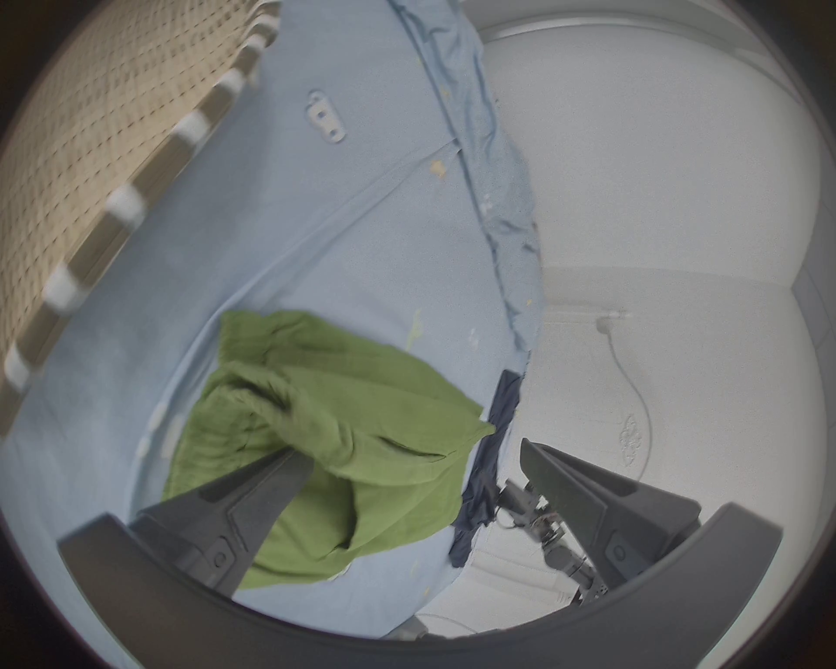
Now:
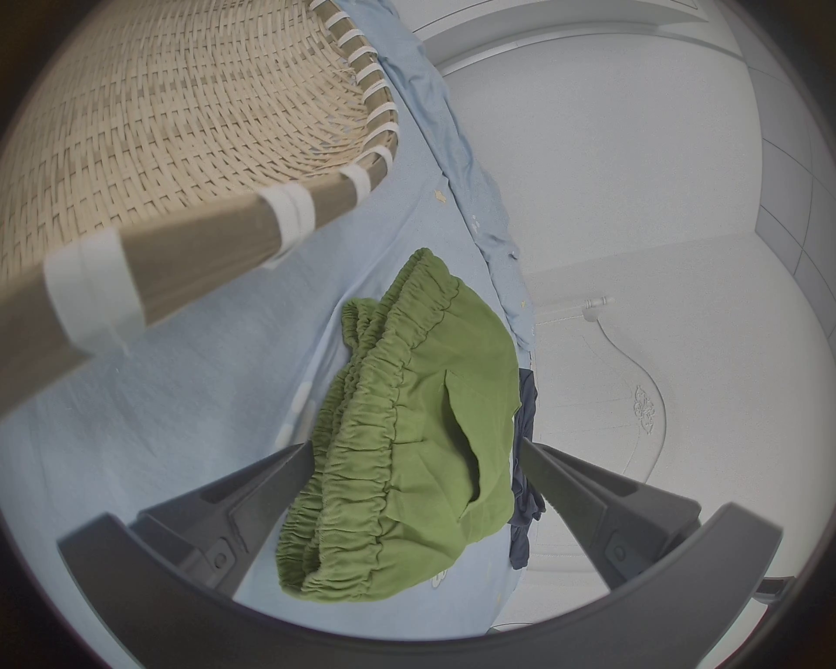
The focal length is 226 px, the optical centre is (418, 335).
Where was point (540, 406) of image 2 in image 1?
[526, 409]
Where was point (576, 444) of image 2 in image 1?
hidden
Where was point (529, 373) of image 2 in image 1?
[517, 376]
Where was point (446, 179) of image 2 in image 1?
[455, 148]
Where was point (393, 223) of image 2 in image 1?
[335, 201]
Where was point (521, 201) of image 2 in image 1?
[557, 188]
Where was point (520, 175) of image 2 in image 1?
[561, 160]
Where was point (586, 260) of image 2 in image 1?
[614, 266]
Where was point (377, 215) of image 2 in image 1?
[307, 193]
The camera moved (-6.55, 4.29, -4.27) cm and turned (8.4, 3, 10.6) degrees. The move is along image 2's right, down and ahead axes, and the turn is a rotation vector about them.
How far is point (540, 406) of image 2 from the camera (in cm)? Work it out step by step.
Match in image 1: (526, 409)
Lens distortion: too large to triangulate
Estimated depth ~ 102.1 cm
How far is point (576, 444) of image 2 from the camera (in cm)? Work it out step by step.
Match in image 1: hidden, so can't triangulate
Estimated depth ~ 81.9 cm
